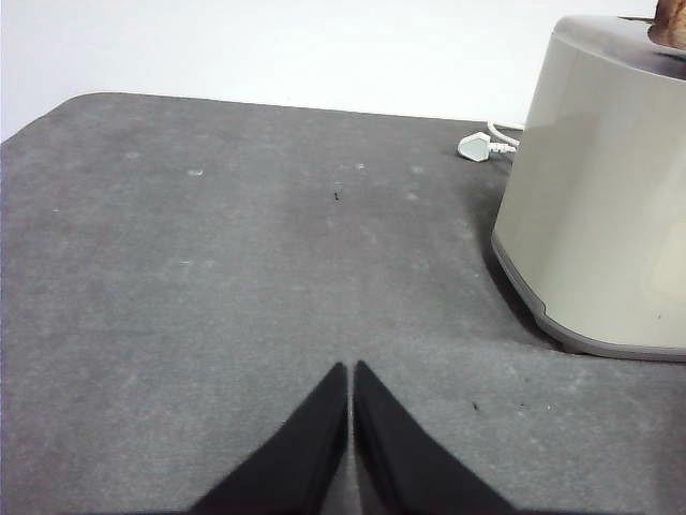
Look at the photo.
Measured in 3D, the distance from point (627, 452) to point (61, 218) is 0.43 meters.
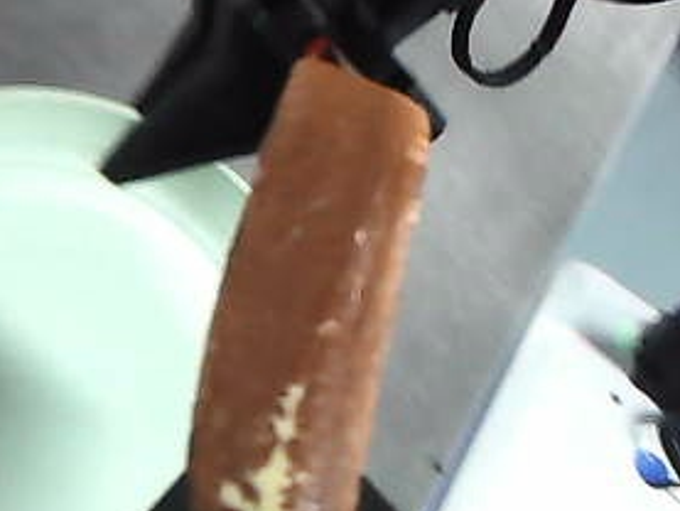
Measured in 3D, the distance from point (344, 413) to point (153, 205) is 0.37 meters.
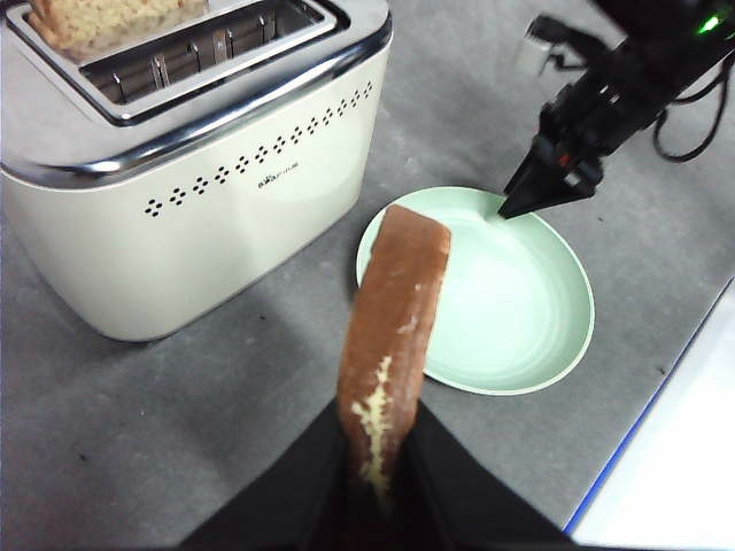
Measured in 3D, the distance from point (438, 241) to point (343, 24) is 0.26 meters.
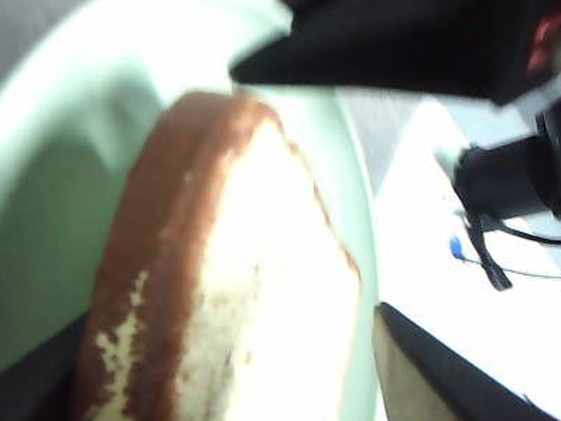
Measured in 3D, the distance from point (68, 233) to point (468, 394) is 0.09 meters.
